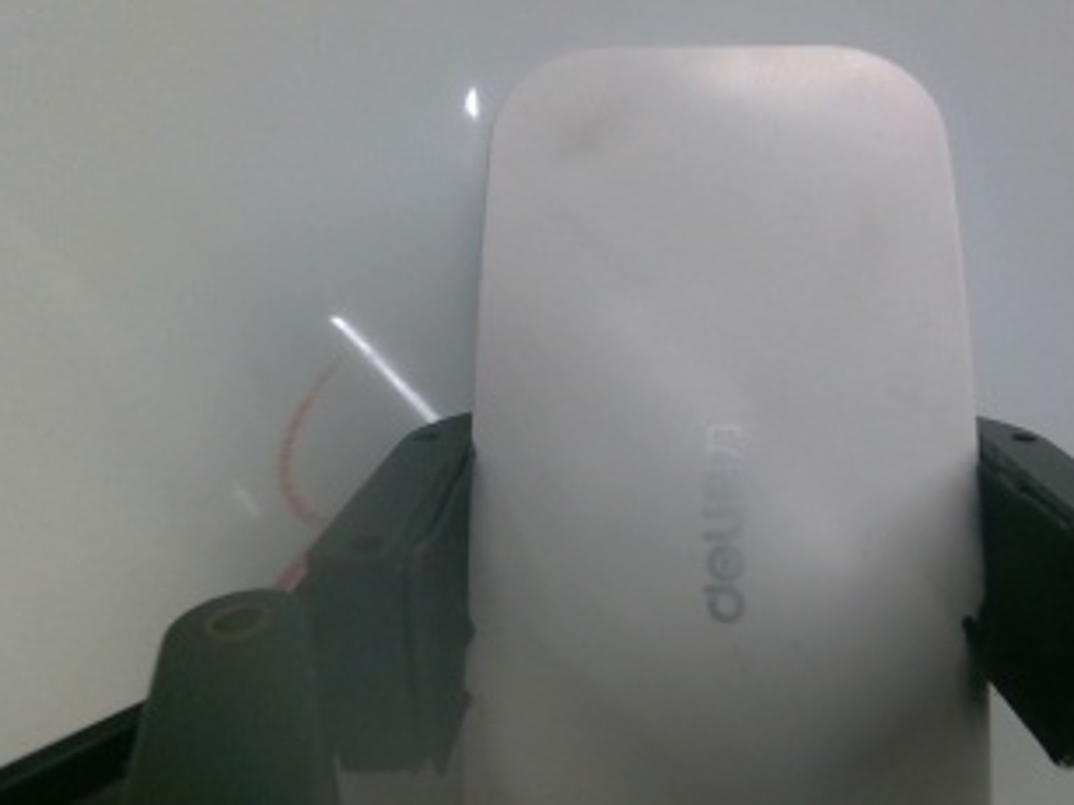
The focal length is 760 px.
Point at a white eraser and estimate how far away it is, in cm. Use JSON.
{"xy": [725, 533], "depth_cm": 8.7}
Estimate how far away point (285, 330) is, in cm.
12.5
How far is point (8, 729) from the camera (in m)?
0.11
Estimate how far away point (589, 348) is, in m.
0.09
